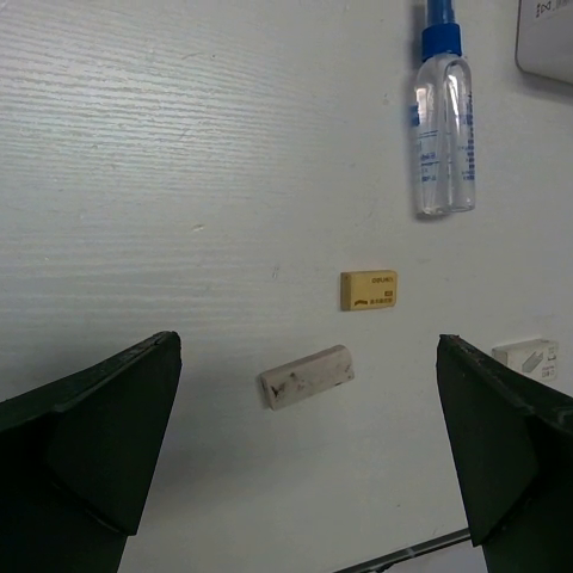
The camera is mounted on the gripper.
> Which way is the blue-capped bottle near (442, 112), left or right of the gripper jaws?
Right.
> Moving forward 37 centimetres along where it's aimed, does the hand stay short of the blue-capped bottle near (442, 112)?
No.
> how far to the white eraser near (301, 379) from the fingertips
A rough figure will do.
12 centimetres.
